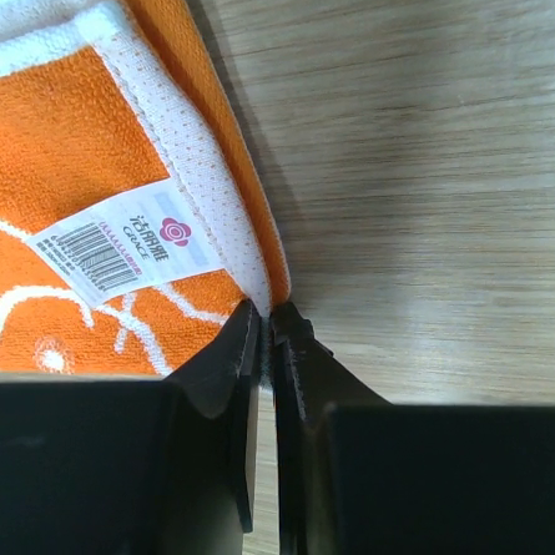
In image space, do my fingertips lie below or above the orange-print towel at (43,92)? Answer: below
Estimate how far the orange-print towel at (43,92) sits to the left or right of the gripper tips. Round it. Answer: left 5 centimetres
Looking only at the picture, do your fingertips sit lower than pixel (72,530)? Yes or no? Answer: no
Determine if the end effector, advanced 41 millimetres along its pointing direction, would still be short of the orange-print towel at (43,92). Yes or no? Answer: no
